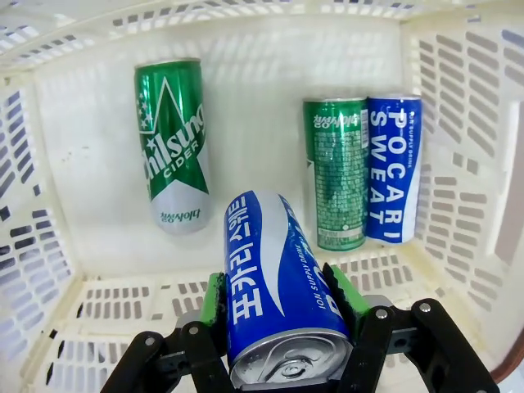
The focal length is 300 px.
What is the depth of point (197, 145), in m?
0.21
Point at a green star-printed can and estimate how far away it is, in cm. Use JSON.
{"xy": [173, 147], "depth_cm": 20.3}
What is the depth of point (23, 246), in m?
0.20
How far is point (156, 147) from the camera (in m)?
0.20
